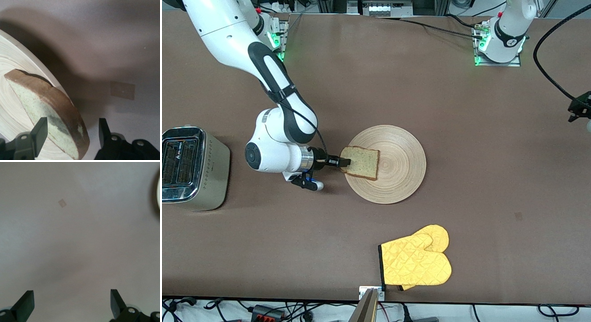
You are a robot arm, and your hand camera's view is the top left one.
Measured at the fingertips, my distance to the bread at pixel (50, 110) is 3.9 centimetres.
